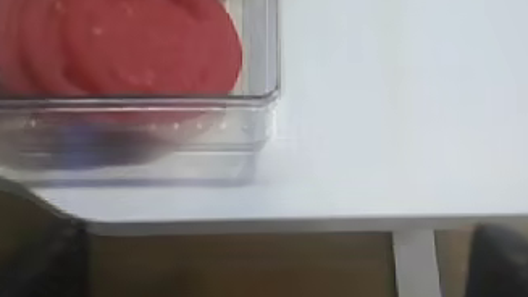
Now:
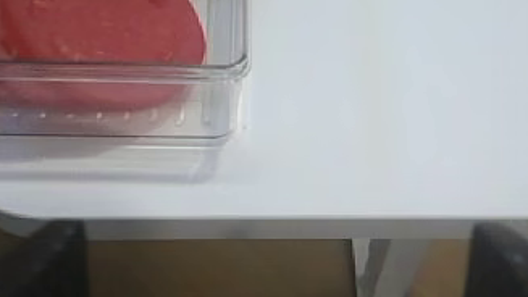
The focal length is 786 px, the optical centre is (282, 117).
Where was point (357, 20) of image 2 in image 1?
[383, 18]
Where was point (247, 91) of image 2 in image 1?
[283, 94]
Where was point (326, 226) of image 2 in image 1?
[356, 222]
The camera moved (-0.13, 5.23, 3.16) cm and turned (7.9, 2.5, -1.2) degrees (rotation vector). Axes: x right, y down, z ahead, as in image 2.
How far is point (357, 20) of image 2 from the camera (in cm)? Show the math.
Match in image 1: (383, 18)
Lens distortion: small
Corrected for the turn = (383, 18) rotated by (-7.9, -2.5, 1.2) degrees = (349, 129)
Shift in y = 129 - 20 = 109 px
Pixels from centre = 129 - 117 = 12 px
Depth = (focal length * move down - pixels from centre * move ahead) / shift = (786 * 5.23 - 12 * 3.16) / 109 = (4110.78 - 37.92) / 109 = 4072.86 / 109 = 37.4 cm
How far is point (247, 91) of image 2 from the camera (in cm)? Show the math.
Match in image 1: (283, 94)
Lens distortion: small
Corrected for the turn = (283, 94) rotated by (-7.9, -2.5, 1.2) degrees = (248, 202)
Shift in y = 202 - 91 = 111 px
Pixels from centre = 202 - 117 = 85 px
Depth = (focal length * move down - pixels from centre * move ahead) / shift = (786 * 5.23 - 85 * 3.16) / 111 = (4110.78 - 268.6) / 111 = 3842.18 / 111 = 34.6 cm
